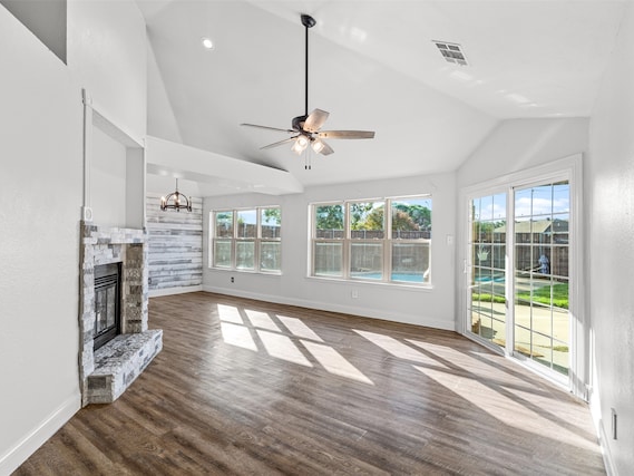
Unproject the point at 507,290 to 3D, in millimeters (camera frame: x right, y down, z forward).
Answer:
(2260, 624, 4178)

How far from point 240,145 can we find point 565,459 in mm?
5988

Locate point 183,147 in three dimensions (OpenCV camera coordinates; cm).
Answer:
(-191, -128, 488)

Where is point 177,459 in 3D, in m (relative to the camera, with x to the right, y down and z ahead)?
(-0.91, 1.44, 2.23)

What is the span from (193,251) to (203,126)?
12.0ft

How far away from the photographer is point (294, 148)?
3.35 metres

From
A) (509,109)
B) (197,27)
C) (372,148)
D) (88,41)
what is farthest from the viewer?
(372,148)

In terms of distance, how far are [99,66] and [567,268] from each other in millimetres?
4798

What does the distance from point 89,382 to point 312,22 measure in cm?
399

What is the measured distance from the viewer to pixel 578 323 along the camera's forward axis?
3.19 metres

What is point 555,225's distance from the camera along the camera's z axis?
3.52 metres

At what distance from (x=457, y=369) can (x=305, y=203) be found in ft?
14.2

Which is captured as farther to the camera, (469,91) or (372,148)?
(372,148)

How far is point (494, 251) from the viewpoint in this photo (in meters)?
4.53

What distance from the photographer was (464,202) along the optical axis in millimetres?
5208

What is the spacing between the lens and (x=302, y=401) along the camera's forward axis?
3.06 meters

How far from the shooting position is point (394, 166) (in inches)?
223

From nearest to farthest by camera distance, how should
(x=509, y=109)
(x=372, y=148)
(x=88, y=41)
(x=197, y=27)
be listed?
1. (x=88, y=41)
2. (x=509, y=109)
3. (x=197, y=27)
4. (x=372, y=148)

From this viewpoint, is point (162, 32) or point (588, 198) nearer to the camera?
point (588, 198)

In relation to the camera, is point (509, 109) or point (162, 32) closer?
point (509, 109)

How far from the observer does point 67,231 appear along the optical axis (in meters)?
2.69

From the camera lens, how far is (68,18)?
2702 millimetres

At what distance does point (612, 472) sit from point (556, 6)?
2.64 metres
